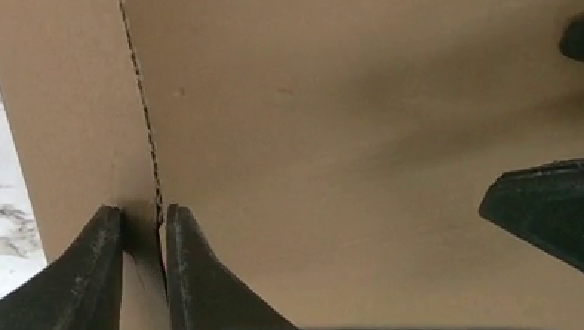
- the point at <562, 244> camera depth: 18.0 centimeters.
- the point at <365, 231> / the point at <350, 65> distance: 6.4 centimeters.
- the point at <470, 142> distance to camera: 25.0 centimeters.
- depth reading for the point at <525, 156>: 25.4 centimeters.
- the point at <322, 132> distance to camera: 24.2 centimeters.
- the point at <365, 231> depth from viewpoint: 25.4 centimeters.
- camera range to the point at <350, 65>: 23.7 centimeters.
